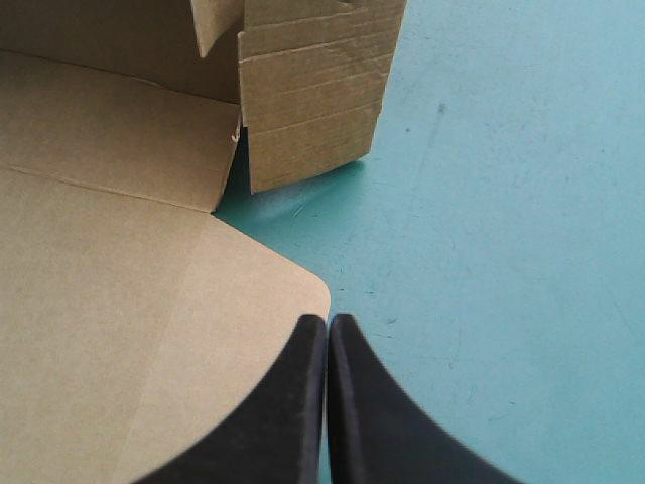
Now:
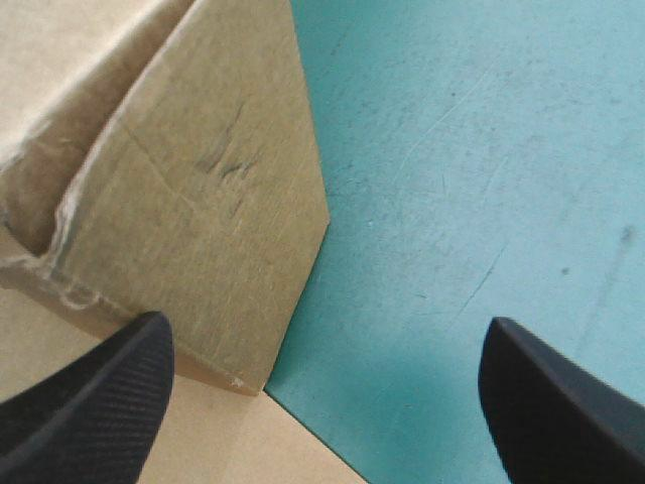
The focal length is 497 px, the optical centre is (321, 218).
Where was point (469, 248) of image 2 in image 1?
hidden
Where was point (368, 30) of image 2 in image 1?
out of view
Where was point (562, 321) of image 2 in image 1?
[409, 156]
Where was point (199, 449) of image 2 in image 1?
[165, 257]
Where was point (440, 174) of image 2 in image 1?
hidden
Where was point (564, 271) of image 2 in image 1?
[407, 130]
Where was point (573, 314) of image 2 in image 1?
[415, 152]
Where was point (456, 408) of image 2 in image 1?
[349, 211]
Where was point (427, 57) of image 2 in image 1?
hidden
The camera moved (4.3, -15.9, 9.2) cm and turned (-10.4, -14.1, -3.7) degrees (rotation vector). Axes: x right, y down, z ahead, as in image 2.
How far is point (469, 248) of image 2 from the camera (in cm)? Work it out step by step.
Match in image 1: hidden, so can't triangulate
Depth: about 26.9 cm
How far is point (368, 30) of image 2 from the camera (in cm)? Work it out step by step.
Match in image 1: out of view, so can't triangulate
Depth: about 31.4 cm
